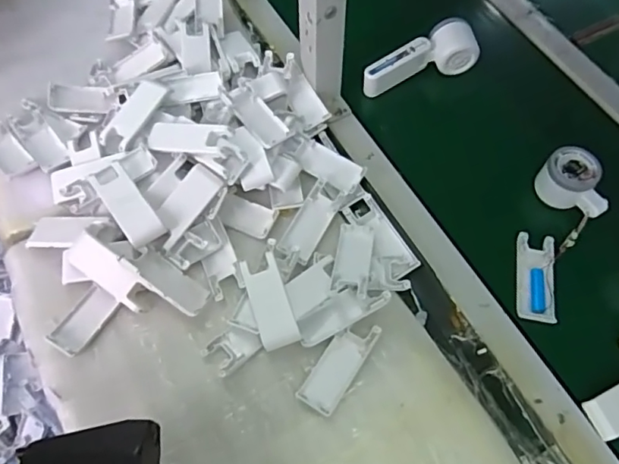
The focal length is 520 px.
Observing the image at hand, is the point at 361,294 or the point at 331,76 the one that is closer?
the point at 361,294

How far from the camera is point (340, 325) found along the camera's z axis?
53.7cm

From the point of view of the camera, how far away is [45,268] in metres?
0.574

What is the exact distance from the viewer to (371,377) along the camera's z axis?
0.527 m

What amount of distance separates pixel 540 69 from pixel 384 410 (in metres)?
0.561

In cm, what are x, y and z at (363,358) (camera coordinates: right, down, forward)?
(5.5, 12.9, 53.0)

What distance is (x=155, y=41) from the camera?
69.5cm

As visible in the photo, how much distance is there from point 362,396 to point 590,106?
55.2 cm

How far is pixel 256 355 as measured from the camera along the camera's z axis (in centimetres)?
54.1

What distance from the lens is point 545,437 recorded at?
50.9cm

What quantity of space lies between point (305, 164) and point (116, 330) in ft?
0.927

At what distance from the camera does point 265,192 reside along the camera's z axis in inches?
24.20

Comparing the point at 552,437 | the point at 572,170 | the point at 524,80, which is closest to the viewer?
the point at 552,437

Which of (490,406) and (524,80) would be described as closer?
(490,406)

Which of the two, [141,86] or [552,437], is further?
[141,86]

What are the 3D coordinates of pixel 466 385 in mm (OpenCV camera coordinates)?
(159, 155, 528)

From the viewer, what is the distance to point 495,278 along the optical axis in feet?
2.698

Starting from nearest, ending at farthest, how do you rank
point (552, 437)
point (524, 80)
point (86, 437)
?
point (86, 437)
point (552, 437)
point (524, 80)

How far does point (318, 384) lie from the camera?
51.6 cm

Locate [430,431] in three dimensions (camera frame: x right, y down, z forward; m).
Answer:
(0.117, 0.194, 0.506)

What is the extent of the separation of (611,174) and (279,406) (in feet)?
1.890

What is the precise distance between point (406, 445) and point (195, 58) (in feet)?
1.745

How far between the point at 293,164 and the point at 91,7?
0.415 meters
